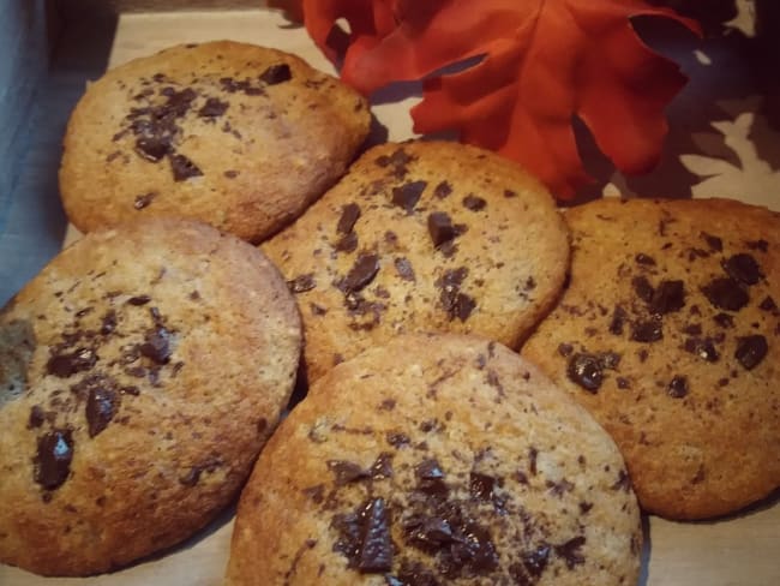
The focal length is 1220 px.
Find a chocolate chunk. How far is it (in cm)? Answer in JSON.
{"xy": [376, 539], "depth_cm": 28.7}
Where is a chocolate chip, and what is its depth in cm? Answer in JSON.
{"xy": [53, 459], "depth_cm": 30.0}
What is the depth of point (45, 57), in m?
0.406
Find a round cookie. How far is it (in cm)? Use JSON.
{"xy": [209, 139], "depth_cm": 34.7}
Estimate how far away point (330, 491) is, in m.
0.296
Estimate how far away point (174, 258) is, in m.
0.324
